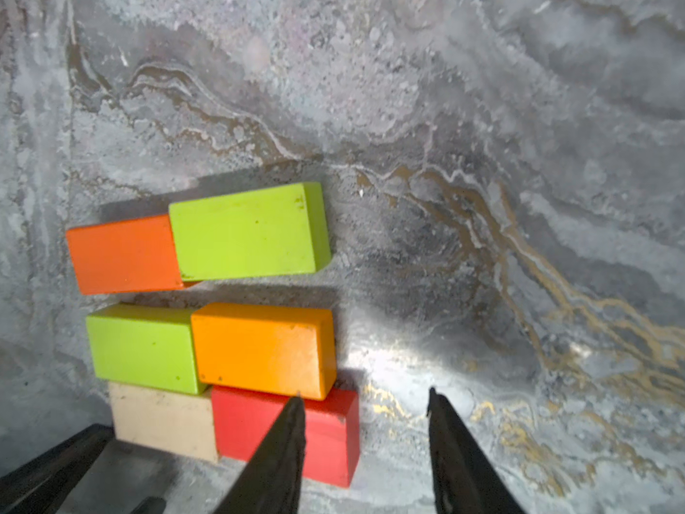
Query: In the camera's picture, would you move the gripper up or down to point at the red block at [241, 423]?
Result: down
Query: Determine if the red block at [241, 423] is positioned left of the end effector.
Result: yes
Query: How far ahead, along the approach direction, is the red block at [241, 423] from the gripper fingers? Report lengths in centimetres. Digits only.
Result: 2.3
